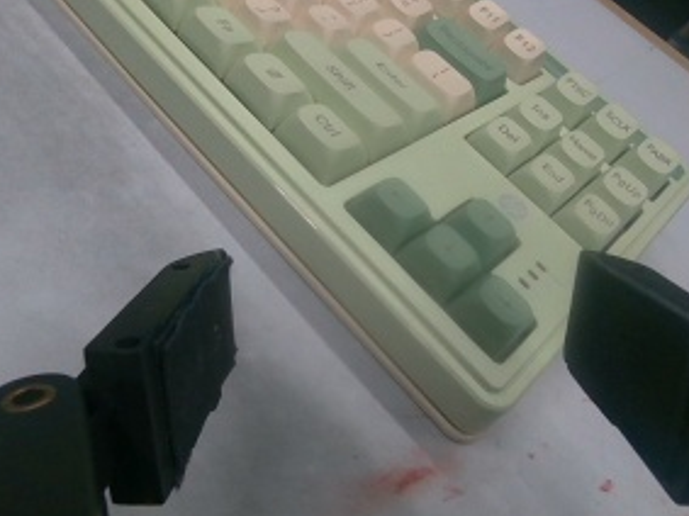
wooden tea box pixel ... Not in the image
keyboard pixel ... (x=332, y=113)
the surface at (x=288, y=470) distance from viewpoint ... 4.7 in
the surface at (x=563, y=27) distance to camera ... 13.0 in
